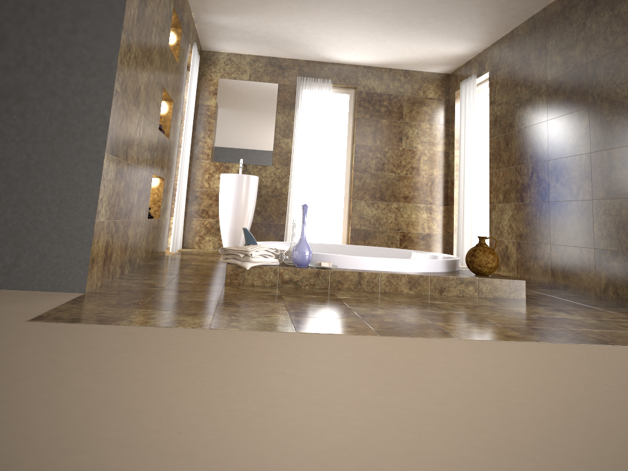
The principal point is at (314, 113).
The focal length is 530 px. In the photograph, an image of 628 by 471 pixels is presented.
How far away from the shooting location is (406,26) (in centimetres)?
562

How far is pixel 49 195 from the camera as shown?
2.73 meters

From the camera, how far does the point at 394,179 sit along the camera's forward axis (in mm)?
6869

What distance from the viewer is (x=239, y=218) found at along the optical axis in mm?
6141

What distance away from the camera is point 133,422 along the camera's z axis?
3.63 feet

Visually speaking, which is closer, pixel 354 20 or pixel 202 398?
pixel 202 398

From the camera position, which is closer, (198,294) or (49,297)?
(49,297)

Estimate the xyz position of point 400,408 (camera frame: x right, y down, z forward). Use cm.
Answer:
(21, 72, 129)

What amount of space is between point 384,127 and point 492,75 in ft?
5.35

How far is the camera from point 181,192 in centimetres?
560

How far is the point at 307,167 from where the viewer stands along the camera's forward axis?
6719mm

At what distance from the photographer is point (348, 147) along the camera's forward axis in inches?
275

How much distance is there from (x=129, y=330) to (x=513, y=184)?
4.22m

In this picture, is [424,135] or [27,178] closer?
[27,178]

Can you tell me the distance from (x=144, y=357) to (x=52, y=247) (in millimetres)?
1374

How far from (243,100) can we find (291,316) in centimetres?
463

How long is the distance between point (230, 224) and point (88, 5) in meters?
3.71

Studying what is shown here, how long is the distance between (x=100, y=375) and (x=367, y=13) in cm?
444

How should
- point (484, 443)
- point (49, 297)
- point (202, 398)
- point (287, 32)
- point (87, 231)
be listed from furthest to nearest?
point (287, 32)
point (87, 231)
point (49, 297)
point (202, 398)
point (484, 443)

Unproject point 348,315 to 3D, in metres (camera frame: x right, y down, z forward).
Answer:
(0.16, 0.96, 2.51)

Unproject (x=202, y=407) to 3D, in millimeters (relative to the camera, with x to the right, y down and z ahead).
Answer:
(-255, 673, 1214)

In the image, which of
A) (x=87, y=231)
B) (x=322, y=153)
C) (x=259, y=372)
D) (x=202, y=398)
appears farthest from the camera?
(x=322, y=153)

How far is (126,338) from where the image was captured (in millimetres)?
1803
